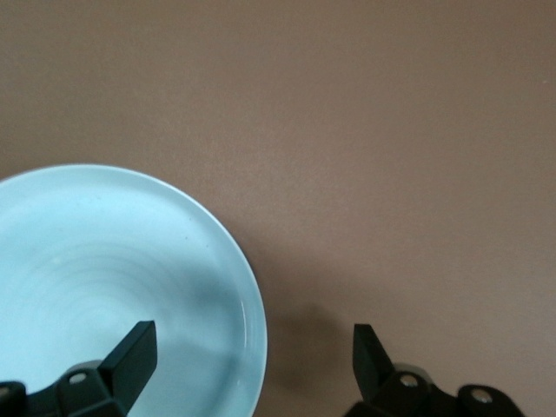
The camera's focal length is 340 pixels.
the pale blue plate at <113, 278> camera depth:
189 mm
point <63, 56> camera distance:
195 mm
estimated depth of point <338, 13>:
209 mm
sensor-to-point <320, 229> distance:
202 mm
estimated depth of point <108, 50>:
197 mm
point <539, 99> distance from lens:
216 mm
